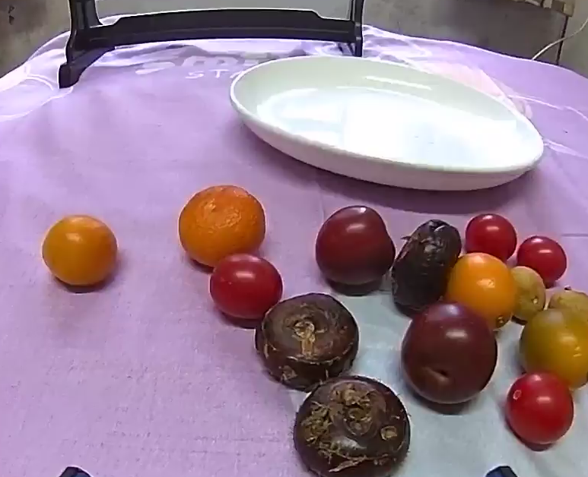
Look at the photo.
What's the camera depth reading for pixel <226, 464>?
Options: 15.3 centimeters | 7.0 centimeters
15.3 centimeters
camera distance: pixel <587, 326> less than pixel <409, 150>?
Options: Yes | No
Yes
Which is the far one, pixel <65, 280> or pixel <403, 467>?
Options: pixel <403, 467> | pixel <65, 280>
pixel <65, 280>
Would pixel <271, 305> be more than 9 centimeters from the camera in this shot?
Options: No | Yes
Yes
